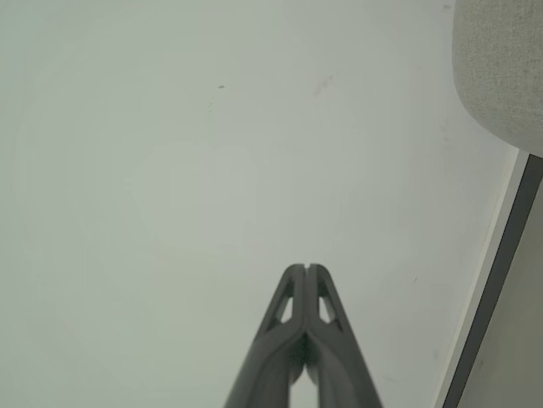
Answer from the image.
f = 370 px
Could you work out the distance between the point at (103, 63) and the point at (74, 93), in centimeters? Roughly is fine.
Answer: 7 centimeters
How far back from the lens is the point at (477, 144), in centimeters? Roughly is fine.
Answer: 62 centimeters
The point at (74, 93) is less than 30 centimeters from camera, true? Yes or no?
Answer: No
